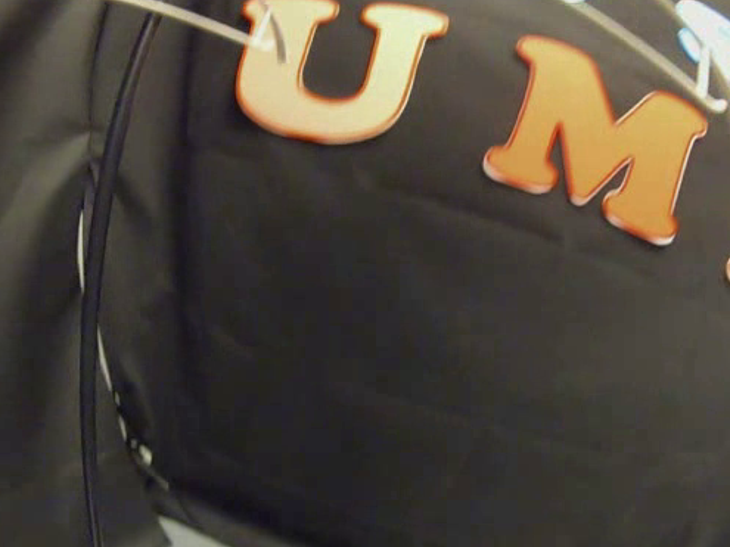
How much distance lies between point x=34, y=86 and point x=488, y=78, point to point, in centimetres?
71 cm
What's the depth to point x=260, y=357, in centimetres?
82 cm
How far is point x=447, y=471 from me, looking through this camera, in centimetres?
81 cm
What's the distance to point x=488, y=78 from the camera position, in centimetres?
64 cm
Ranking point x=642, y=454 and point x=516, y=50 by distance from the camera, which comes out farther?
point x=642, y=454
What's farther from the viewpoint: point x=183, y=454 or point x=34, y=86?
point x=183, y=454
how far apart point x=516, y=50 and point x=447, y=471
(in centimetres)
84 cm
What distance separates point x=260, y=357 from point x=183, y=454, in centimetres?
36 cm
